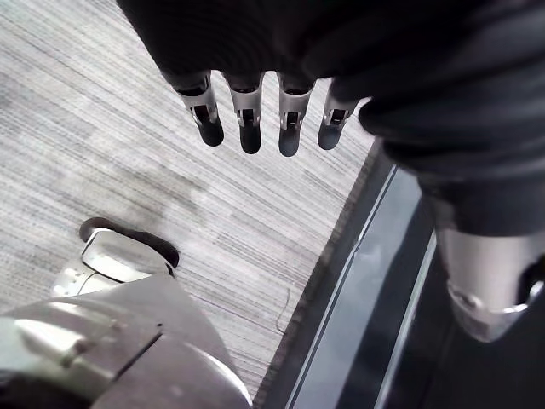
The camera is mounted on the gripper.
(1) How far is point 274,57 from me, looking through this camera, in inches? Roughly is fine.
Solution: 3 inches
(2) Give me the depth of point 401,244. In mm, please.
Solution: 570 millimetres
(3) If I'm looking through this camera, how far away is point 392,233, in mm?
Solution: 562 millimetres
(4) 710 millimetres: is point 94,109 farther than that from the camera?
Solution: No
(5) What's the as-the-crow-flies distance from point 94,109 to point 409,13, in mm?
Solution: 599 millimetres
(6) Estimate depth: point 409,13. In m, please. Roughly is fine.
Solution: 0.05 metres
